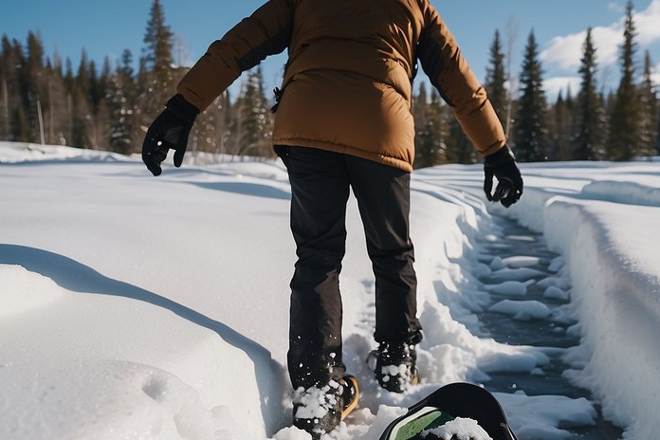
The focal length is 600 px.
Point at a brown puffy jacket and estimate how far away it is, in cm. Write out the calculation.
Pixel: (353, 58)
Edge pixels: (212, 44), (484, 90)
Size in pixels = √((484 − 212)² + (90 − 44)²) = 276 px
True size ≈ 89.5 cm
Distance from the camera = focal length × true size ÷ size in pixels = 600 × 89.5 ÷ 276 = 194.6 cm
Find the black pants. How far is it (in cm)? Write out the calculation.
Pixel: (330, 247)
Edge pixels: (337, 376), (350, 155)
Size in pixels = √((350 − 337)² + (376 − 155)²) = 221 px
True size ≈ 72.2 cm
Distance from the camera = focal length × true size ÷ size in pixels = 600 × 72.2 ÷ 221 = 196.0 cm
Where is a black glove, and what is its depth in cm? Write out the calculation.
Pixel: (169, 134)
Edge pixels: (149, 171), (185, 98)
Size in pixels = √((185 − 149)² + (171 − 98)²) = 81 px
True size ≈ 26.9 cm
Distance from the camera = focal length × true size ÷ size in pixels = 600 × 26.9 ÷ 81 = 199.3 cm
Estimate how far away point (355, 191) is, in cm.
200.0
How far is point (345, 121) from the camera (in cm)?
188.6
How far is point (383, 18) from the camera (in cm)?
192.8
